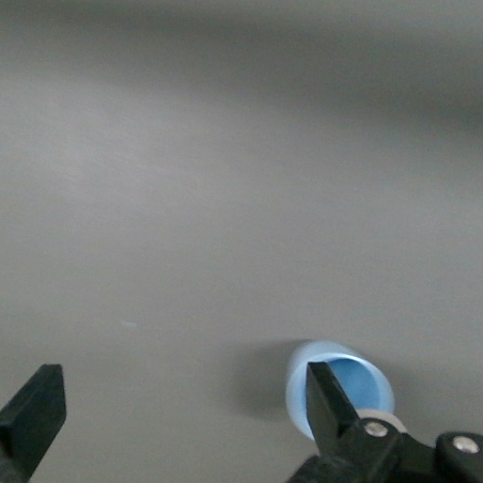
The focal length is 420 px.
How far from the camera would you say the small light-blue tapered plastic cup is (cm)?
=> roughly 44.2 cm
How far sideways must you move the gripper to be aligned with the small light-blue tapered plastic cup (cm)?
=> right 17.5 cm
